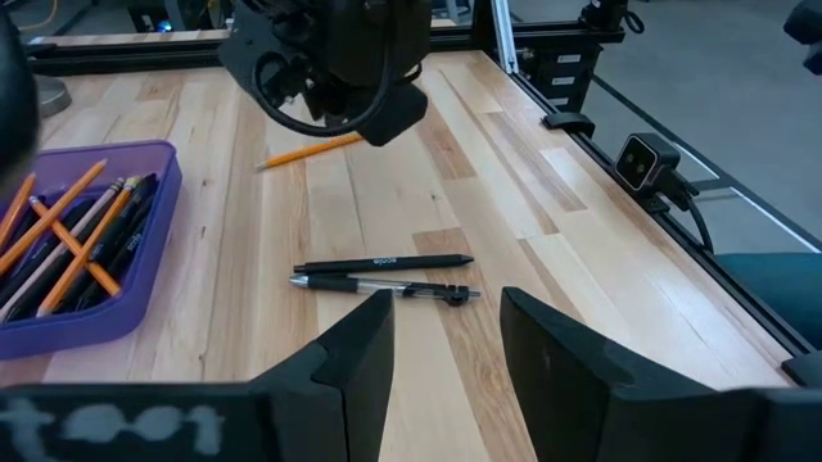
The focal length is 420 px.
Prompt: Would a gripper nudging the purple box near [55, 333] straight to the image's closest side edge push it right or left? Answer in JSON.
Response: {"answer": "left"}

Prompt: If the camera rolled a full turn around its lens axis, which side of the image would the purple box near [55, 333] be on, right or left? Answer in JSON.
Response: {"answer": "left"}

